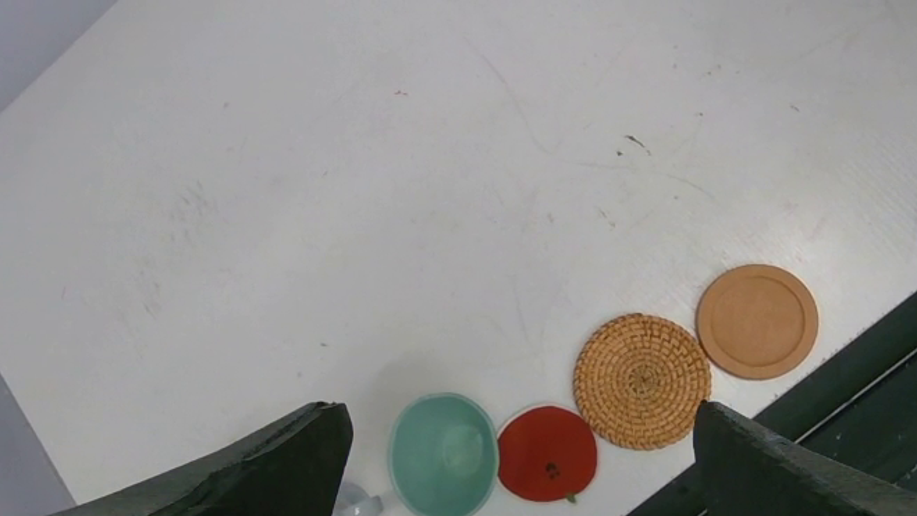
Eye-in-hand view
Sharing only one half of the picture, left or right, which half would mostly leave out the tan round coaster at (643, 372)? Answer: left
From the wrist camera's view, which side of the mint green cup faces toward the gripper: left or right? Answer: right
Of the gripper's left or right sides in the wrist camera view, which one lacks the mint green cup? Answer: right
